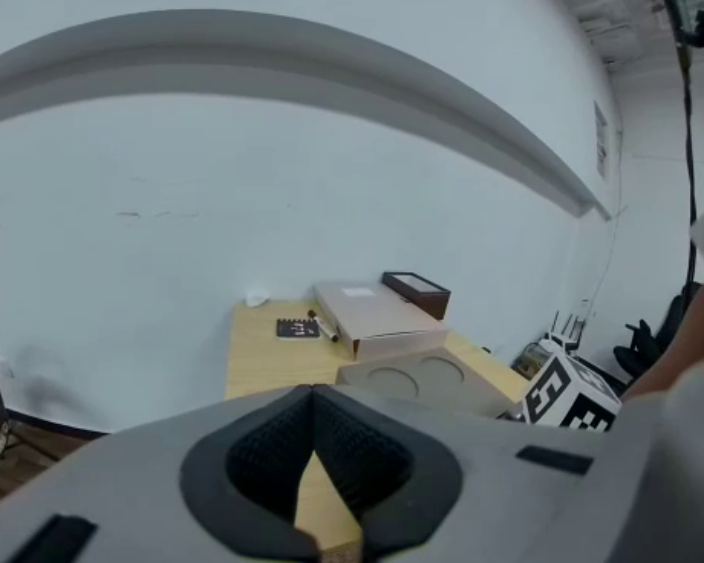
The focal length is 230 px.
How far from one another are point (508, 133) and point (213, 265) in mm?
1263

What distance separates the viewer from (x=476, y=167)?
2.844 ft

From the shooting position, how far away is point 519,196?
3.408ft

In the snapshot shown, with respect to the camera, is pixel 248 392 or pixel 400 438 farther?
pixel 248 392

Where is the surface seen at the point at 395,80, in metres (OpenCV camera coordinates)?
(0.164, -0.635, 0.602)

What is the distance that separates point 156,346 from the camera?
1.868 ft

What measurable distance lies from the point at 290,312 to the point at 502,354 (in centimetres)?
148.6

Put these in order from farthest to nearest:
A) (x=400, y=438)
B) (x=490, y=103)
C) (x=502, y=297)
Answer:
(x=502, y=297) > (x=490, y=103) > (x=400, y=438)

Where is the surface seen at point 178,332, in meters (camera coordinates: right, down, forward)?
(-0.535, 0.167, 0.589)

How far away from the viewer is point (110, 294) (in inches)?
18.33

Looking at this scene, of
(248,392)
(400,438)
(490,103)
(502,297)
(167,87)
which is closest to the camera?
(400,438)

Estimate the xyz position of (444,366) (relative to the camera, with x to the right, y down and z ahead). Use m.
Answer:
(0.174, 0.156, 0.415)

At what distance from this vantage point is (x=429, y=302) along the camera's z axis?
0.68 meters

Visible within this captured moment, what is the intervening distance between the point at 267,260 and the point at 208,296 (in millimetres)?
207

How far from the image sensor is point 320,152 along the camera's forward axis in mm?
611

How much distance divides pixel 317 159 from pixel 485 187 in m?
0.74

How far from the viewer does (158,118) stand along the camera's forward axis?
0.40m

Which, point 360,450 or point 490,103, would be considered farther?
point 490,103

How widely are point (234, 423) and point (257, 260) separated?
62.3cm

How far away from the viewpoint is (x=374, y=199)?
725 mm

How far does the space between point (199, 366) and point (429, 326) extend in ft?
2.36

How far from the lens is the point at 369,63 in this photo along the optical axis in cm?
52.2
